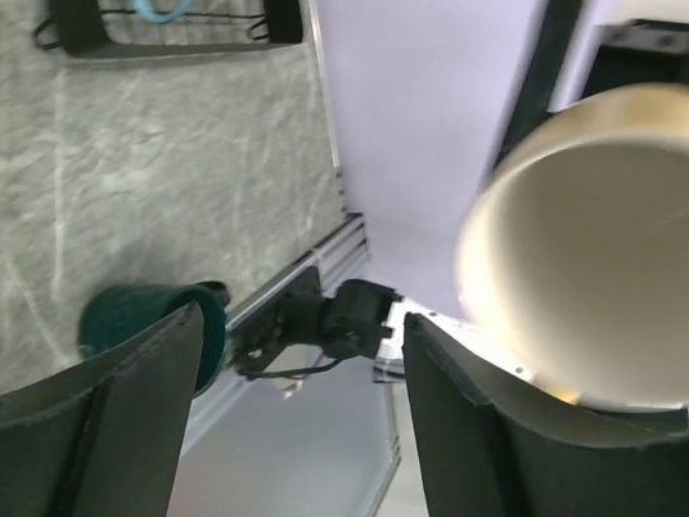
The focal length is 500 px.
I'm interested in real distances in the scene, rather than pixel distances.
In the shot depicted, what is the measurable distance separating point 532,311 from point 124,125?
1.246ft

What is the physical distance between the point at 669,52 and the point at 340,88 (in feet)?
2.041

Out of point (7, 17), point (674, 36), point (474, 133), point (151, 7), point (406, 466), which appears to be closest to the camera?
point (674, 36)

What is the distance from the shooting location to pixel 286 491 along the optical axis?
0.673 meters

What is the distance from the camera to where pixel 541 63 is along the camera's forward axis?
0.224m

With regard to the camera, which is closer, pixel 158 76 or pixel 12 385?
pixel 12 385

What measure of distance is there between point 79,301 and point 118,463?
343mm

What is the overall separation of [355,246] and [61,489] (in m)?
0.796

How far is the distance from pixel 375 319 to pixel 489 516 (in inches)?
19.26

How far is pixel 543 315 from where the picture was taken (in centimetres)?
16.6

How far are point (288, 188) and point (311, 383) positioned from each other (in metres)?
0.282

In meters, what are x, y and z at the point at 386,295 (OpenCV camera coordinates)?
(0.048, 0.042, 0.586)

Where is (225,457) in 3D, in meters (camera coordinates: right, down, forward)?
(-0.133, 0.222, 0.553)

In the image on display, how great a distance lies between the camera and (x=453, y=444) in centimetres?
9.7

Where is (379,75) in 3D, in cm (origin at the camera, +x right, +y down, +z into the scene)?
(5.4, -28.0, 77.3)

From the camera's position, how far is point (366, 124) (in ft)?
2.661

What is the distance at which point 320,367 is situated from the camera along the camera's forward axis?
0.693 m

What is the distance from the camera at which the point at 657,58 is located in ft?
0.775

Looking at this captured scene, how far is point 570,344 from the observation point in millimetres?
160

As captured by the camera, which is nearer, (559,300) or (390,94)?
(559,300)

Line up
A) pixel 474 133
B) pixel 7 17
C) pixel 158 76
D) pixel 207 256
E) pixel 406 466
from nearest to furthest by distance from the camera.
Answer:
pixel 7 17
pixel 158 76
pixel 207 256
pixel 474 133
pixel 406 466

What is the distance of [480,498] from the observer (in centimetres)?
8.1
